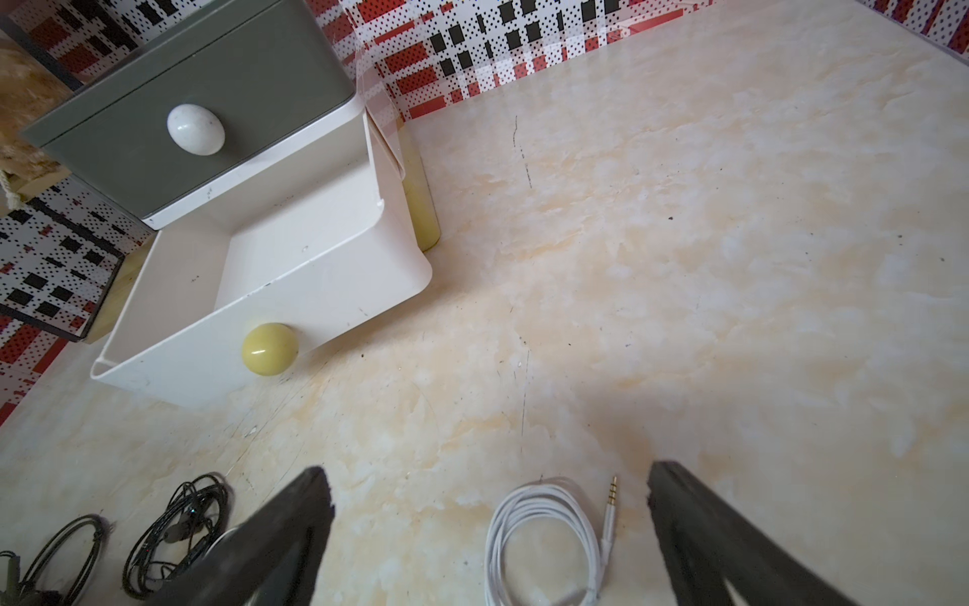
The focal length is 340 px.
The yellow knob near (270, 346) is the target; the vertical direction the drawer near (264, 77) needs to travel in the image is down.
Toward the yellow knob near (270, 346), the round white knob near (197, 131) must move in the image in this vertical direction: down.
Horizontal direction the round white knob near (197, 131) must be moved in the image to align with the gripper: right.
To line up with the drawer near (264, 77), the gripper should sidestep left.
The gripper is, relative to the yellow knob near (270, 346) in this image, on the right.
